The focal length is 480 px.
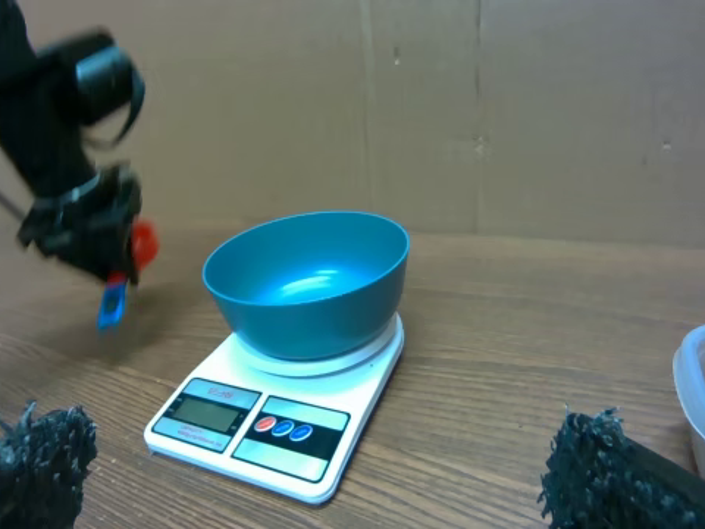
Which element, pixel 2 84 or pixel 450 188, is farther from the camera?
pixel 450 188

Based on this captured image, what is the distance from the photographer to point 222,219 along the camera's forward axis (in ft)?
2.664

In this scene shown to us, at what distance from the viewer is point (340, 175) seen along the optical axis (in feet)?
2.265

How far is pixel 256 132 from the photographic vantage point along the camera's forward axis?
28.28 inches

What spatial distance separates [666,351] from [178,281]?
520mm

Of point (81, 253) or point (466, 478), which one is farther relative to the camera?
point (81, 253)

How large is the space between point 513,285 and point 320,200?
12.81 inches

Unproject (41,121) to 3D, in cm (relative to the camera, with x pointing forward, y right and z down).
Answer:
(34.8, -23.7, -10.9)

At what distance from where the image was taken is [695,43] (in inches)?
18.56

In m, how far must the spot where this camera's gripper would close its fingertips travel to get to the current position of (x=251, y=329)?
0.255

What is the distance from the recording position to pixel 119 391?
1.358 feet

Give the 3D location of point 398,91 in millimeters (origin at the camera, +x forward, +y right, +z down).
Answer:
(606, 58, -218)

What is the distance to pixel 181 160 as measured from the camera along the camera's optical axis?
805 mm

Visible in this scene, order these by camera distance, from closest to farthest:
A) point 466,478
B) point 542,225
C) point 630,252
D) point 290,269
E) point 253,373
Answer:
point 466,478, point 253,373, point 290,269, point 630,252, point 542,225

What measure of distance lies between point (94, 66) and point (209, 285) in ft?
0.675

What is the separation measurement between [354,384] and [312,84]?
0.448 meters

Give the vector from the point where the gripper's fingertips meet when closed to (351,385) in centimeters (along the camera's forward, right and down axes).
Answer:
(26.0, 0.4, 5.5)

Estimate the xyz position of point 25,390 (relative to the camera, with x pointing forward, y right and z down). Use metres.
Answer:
(0.428, -0.307, 0.118)

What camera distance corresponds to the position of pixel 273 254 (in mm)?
454

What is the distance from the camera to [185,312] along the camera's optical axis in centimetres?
52.8

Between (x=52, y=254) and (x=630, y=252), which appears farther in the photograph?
(x=630, y=252)

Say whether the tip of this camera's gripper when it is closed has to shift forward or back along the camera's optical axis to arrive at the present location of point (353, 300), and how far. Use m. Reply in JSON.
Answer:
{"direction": "forward", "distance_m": 0.232}

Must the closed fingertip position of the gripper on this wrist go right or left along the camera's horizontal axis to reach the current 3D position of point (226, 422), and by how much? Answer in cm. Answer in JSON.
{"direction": "left", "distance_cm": 8.6}

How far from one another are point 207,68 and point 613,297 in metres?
0.617

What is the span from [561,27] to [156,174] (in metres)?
0.670

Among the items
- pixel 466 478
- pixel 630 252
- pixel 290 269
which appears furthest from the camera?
pixel 630 252

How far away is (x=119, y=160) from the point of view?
870 mm
